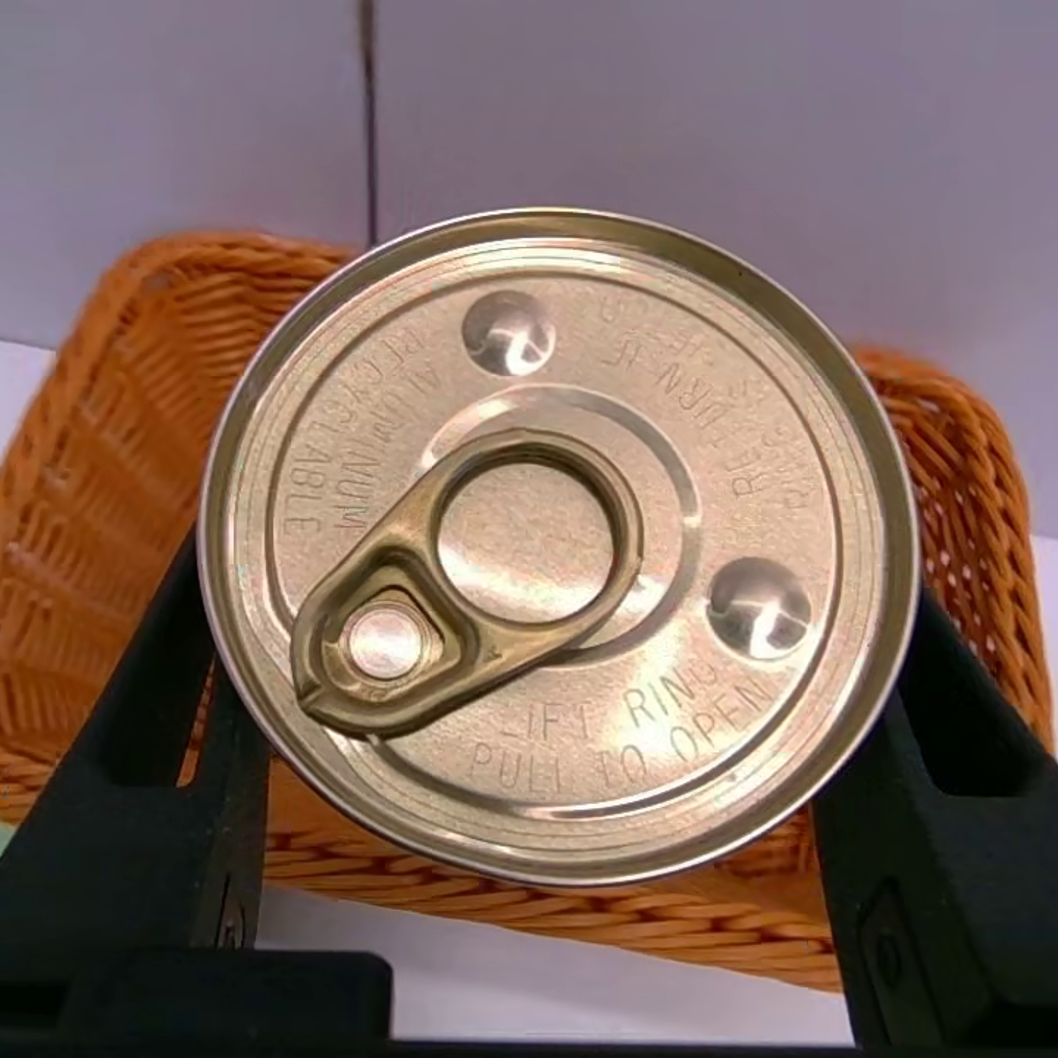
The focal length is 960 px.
the can how wide
(in inches)
About 2.9 inches
Estimate the camera's range to the orange basket. (in inches)
About 11.6 inches
